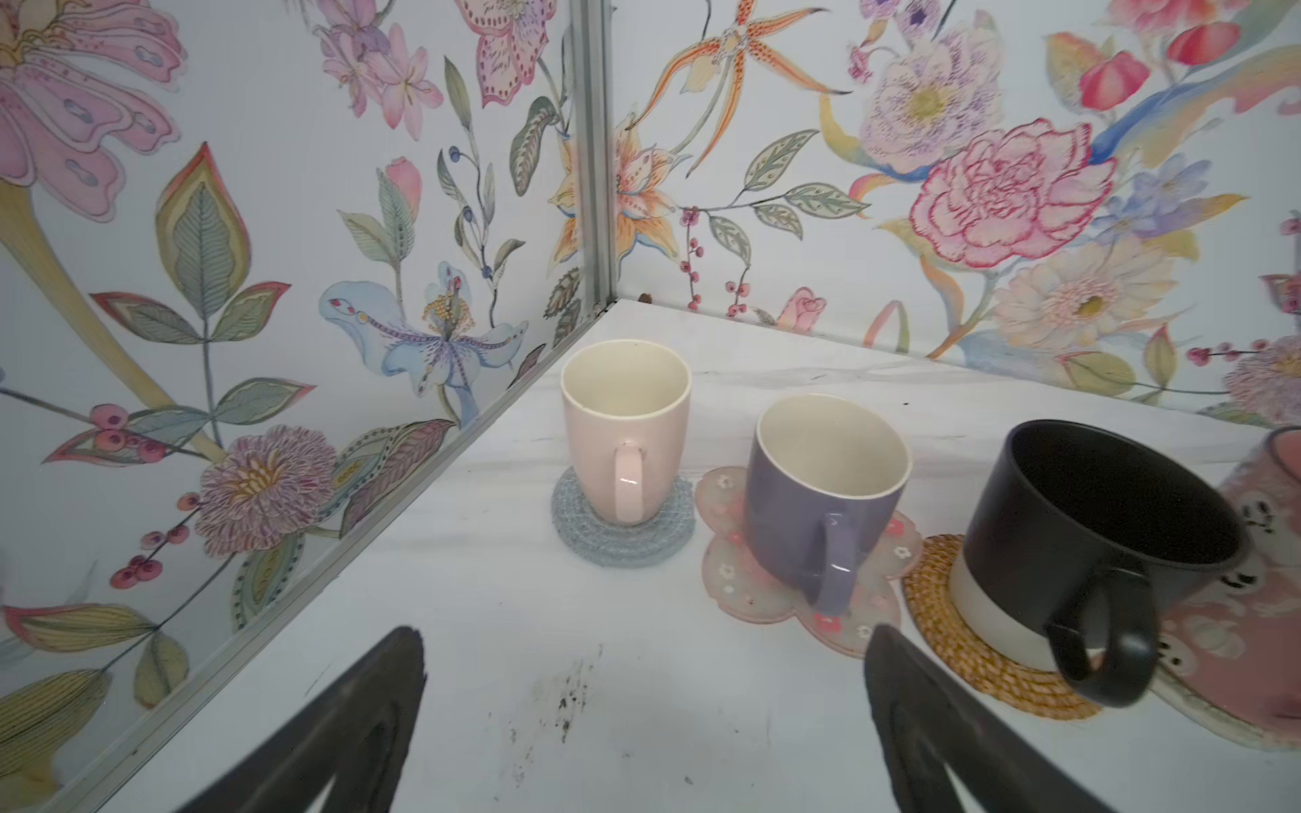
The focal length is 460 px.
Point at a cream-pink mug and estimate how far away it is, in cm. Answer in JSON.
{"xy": [625, 379], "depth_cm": 31.7}
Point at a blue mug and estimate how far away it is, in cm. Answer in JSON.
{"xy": [833, 498], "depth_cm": 23.4}
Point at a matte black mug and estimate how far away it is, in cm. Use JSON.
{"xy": [1072, 486], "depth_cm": 25.7}
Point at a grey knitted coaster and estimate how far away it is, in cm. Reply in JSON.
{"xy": [612, 546], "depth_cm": 30.7}
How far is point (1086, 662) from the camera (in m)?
0.207
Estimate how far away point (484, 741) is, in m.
0.224
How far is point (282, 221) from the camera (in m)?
0.287
